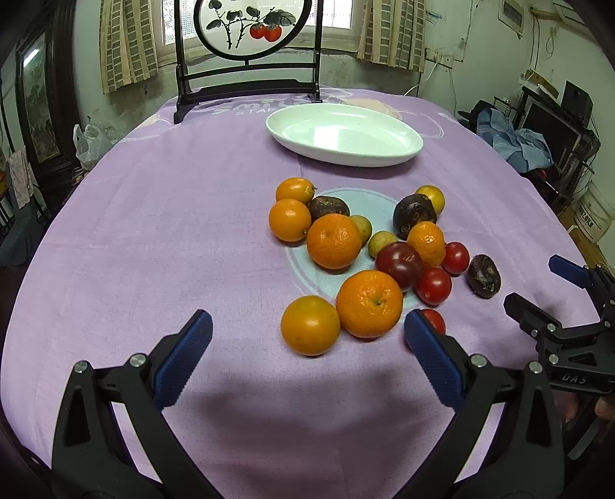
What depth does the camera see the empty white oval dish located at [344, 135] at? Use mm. 367 millimetres
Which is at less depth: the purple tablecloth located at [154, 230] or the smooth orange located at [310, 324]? the smooth orange
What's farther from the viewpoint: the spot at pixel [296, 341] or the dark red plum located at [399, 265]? the dark red plum located at [399, 265]
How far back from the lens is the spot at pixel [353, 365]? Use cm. 13.9 centimetres
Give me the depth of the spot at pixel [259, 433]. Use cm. 10.6 centimetres
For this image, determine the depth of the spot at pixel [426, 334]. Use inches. 3.3 inches
